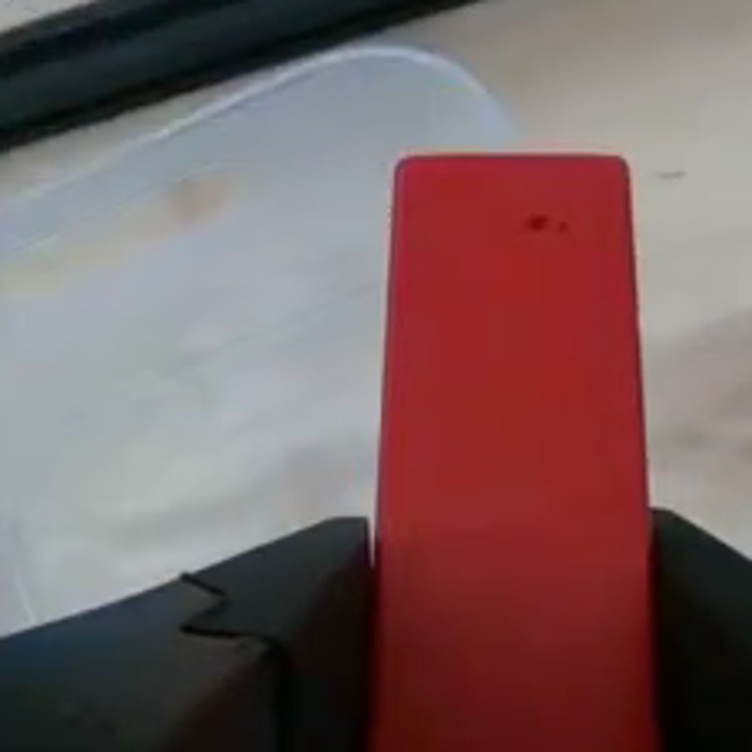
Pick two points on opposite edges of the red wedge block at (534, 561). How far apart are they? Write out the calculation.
Physical size ~ 2.4 cm
Opposite edges: (379, 561), (647, 561)
Size in the image = 647 - 379 = 268 px
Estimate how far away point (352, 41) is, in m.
0.27
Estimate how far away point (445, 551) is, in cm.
9.5
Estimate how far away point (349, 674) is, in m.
0.09
